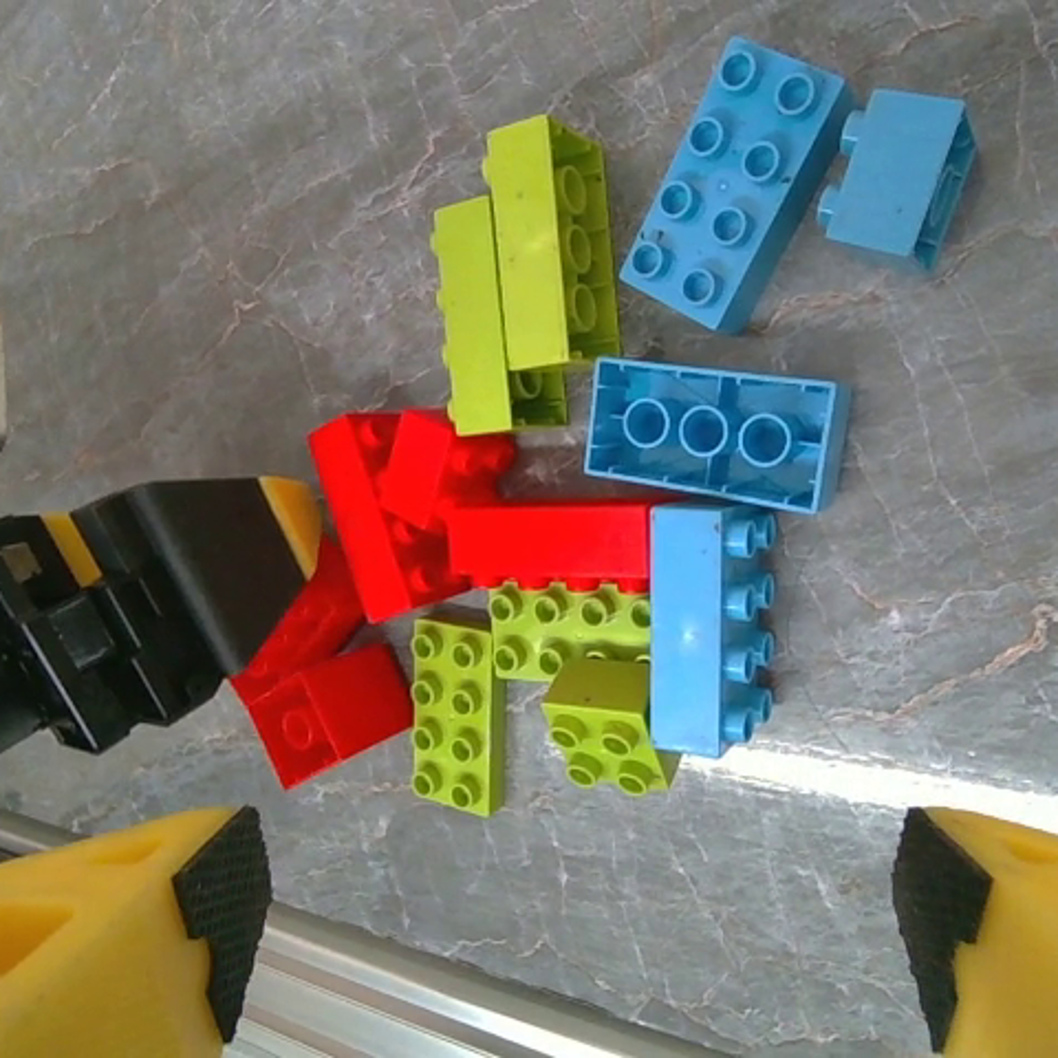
Q: For someone opposite the camera, to bring the small blue brick at pixel column 911, row 148 closer to the lime green brick at pixel column 545, row 170, should I say move it to your right or left?
[A] left
[B] right
A: B
Q: If I put my fingers on the left side of the lime green brick at pixel column 545, row 170, from the camera's view, are they between the lime green brick at pixel column 545, row 170 and the small blue brick at pixel column 911, row 148?
[A] no
[B] yes
A: A
